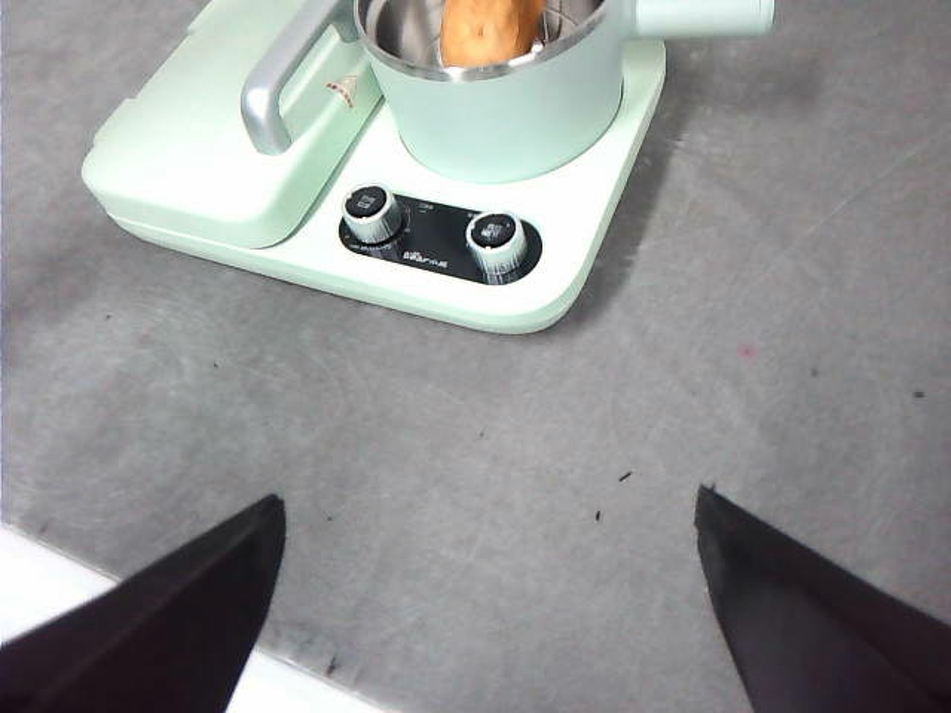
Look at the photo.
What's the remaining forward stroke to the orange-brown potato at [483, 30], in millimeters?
319 mm
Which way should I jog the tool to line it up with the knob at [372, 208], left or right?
left
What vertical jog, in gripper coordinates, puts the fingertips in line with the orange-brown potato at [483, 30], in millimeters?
up: 105 mm
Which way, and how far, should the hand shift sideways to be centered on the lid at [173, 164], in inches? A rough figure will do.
left: 8 in
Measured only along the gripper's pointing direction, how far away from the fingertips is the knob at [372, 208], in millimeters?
307 mm
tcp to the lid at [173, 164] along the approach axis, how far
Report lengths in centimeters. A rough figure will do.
35 cm
